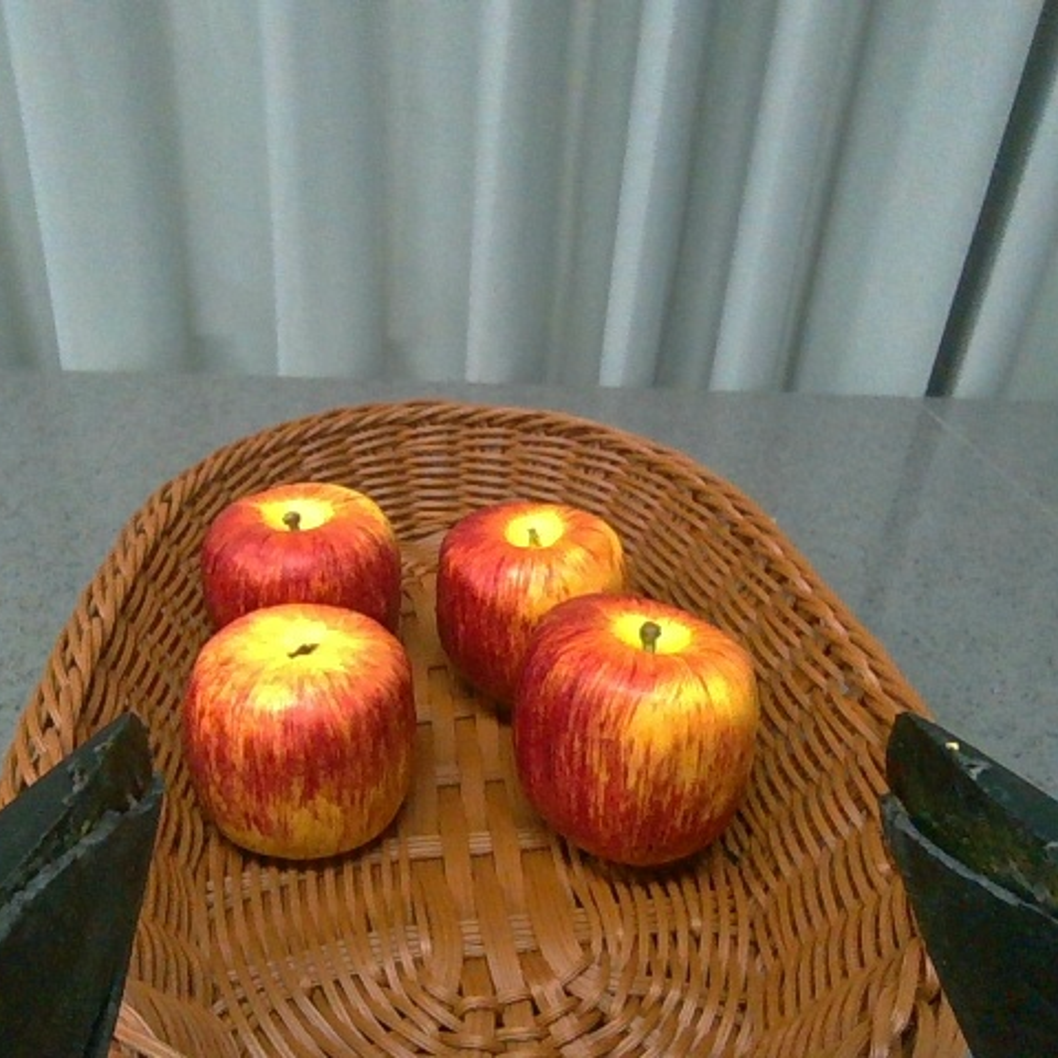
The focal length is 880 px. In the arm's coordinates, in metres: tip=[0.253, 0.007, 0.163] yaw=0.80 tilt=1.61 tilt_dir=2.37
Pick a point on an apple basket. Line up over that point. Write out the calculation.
Apple basket: pixel (466, 935)
Going straight down, the gripper lands: below the image
Offset right in the image: about 0.007 m
Offset up in the image: about 0.081 m
Image right, in the arm's axes = (cos(yaw), sin(yaw)) = (cos(0.80), sin(0.80)) = (0.697, 0.717)
Image up, in the arm's axes = (-sin(yaw), cos(yaw)) = (-0.717, 0.697)
Move = offset right * image right + offset up * image up = 0.007 * (0.697, 0.717) + 0.081 * (-0.717, 0.697) = (-0.053, 0.061) m
New position = tip + move = (0.253, 0.007) + (-0.053, 0.061) = (0.200, 0.068) m
Length of the move = sqrt((-0.053)^2 + 0.061^2) = 0.081 m
Lined up already (within 0.02 m)? 0.081 >= 0.02, so no
